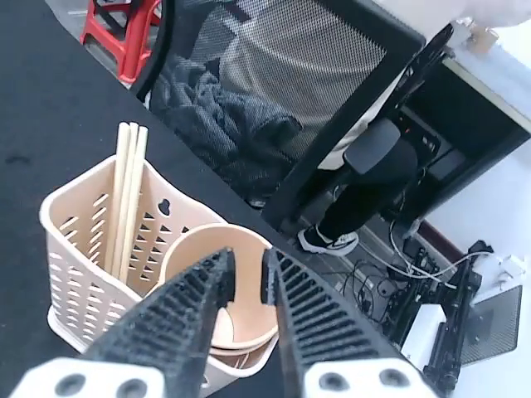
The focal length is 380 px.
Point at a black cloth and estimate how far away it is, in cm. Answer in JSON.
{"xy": [235, 132], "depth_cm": 71.2}
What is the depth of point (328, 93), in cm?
60.2
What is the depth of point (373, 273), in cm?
127.6
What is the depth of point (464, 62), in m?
1.054
